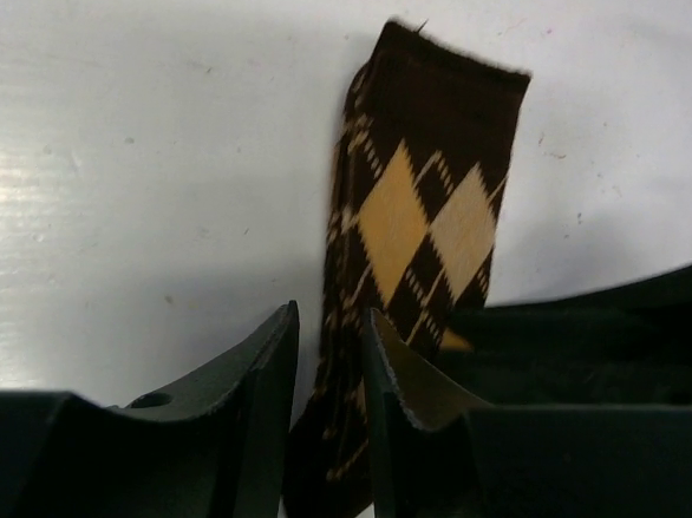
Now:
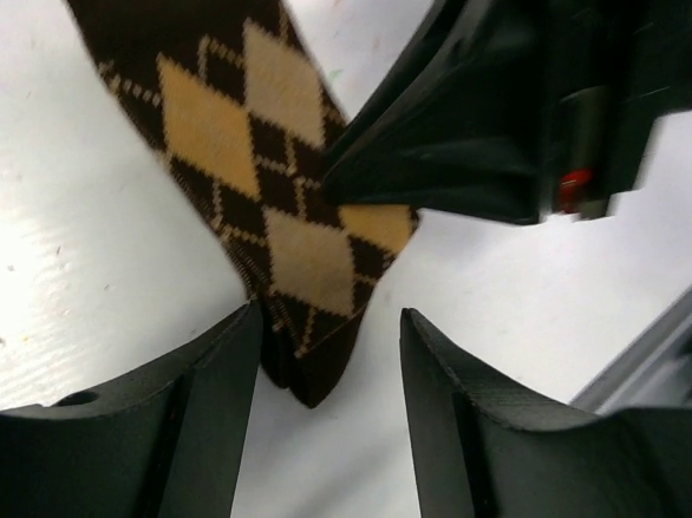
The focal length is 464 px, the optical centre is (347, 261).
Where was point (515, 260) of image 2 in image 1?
hidden
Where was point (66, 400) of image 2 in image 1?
on the gripper
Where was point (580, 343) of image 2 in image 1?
hidden
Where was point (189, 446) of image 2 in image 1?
on the gripper
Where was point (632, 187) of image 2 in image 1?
moved
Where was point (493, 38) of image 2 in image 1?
moved
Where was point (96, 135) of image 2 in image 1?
[311, 136]
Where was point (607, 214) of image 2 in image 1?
out of view
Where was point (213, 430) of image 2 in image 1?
on the gripper
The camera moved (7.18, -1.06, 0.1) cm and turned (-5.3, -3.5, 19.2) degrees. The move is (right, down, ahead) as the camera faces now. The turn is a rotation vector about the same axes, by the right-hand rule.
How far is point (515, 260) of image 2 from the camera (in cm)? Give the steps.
Match in image 1: hidden, so can't triangulate
Depth by eye ≈ 25.6 cm
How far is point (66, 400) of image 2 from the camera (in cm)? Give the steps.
Match in image 1: it moves with the camera, so can't triangulate
Depth by eye ≈ 7.5 cm
